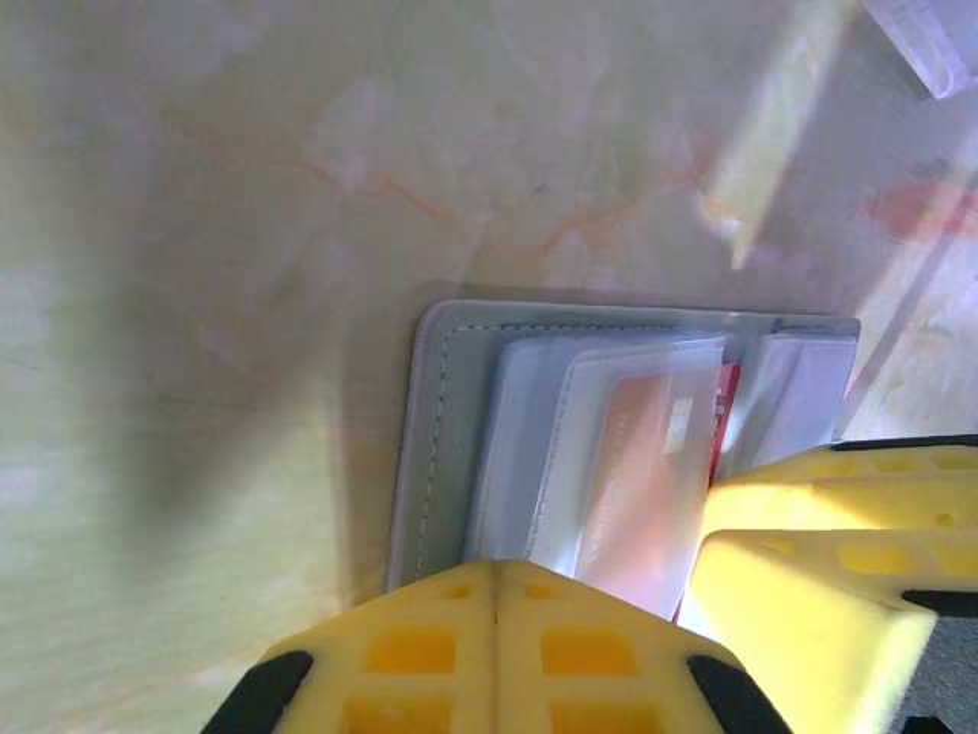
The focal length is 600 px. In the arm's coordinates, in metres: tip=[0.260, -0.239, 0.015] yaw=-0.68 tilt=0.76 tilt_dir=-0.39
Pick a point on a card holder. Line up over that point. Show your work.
Card holder: pixel (445, 444)
Spot straight below the gripper: (495, 554)
Offset right in the image ≈ -0.008 m
Offset up in the image ≈ 0.022 m
Image right, in the arm's axes = (cos(yaw), sin(yaw)) = (cos(-0.68), sin(-0.68)) = (0.778, -0.629)
Image up, in the arm's axes = (-sin(yaw), cos(yaw)) = (0.629, 0.778)
Move = offset right × image right + offset up × image up = -0.008 × (0.778, -0.629) + 0.022 × (0.629, 0.778) = (0.008, 0.022) m
New position = tip + move = (0.260, -0.239) + (0.008, 0.022) = (0.268, -0.217) m
Distance to move = √(0.008² + 0.022²) = 0.023 m
Already lined up (within 0.02 m)? 0.023 ≥ 0.02, so no
